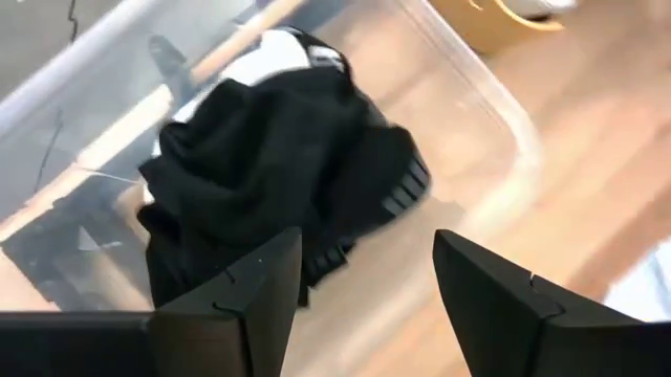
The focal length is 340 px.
(1) Need depth of pixel (503, 115) from the camera.
(1) 12.4 inches (2) 23.8 inches (3) 45.7 inches
Solution: 1
(2) depth from camera for pixel (309, 350)
(1) 3.6 inches (2) 6.5 inches (3) 2.0 inches (4) 11.9 inches
Solution: 4
(3) Determine whether pixel (42, 47) or pixel (647, 133) is closer to the camera.
(1) pixel (42, 47) (2) pixel (647, 133)
Solution: 2
(4) Guess how far pixel (621, 106) is from the lens.
(1) 5.7 inches (2) 12.5 inches
Solution: 2
(5) How far is pixel (609, 49) from where the picture was taken?
(1) 42.3 inches (2) 23.1 inches (3) 12.6 inches (4) 6.9 inches
Solution: 3
(6) How much distance separates the camera from pixel (282, 246)?
(1) 1.1 inches (2) 3.5 inches (3) 2.0 inches (4) 6.2 inches
Solution: 2
(7) How distant is pixel (309, 350) from pixel (503, 115)?
(1) 11.0 inches (2) 23.8 inches
Solution: 1
(8) Please determine how far apart pixel (609, 49) and pixel (647, 133) are.
(1) 6.4 inches (2) 11.9 inches (3) 3.4 inches
Solution: 3
